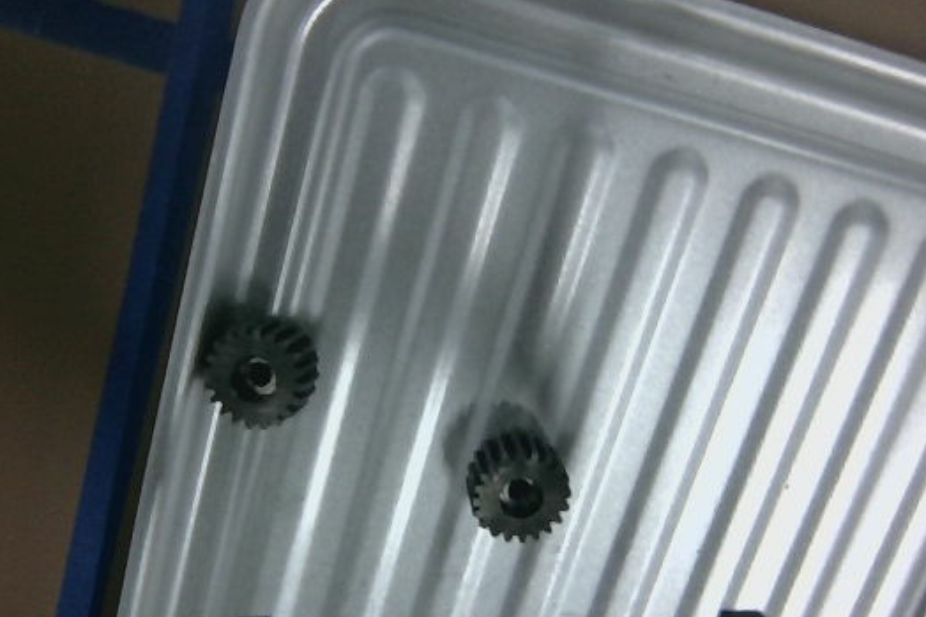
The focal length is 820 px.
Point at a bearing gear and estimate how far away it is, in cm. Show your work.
Location: (516, 476)
Endpoints: (493, 439), (540, 532)
Apparent span = sqrt((540 - 493)**2 + (532 - 439)**2) = 104 px
True span ~ 2.2 cm
Distance from the camera = focal length * true span / apparent span = 820 * 2.2 / 104 = 17.3 cm
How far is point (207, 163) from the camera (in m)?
0.17
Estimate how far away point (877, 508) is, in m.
0.19
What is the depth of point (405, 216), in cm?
16.9
